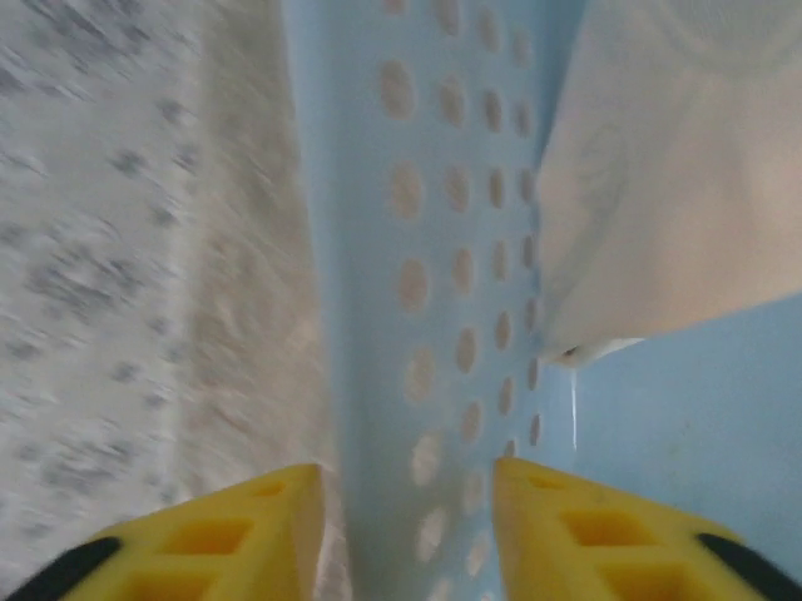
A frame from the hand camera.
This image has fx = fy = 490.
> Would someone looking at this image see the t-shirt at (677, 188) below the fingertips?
No
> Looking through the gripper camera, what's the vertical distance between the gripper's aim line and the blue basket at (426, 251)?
Up: 1.6 in
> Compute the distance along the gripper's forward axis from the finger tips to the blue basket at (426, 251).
0.6 in
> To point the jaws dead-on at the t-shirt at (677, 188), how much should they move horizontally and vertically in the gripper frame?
Right: 2.5 in, up: 1.9 in
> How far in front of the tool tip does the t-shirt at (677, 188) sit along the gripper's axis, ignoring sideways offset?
1.7 in
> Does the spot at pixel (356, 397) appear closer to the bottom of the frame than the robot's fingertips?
No
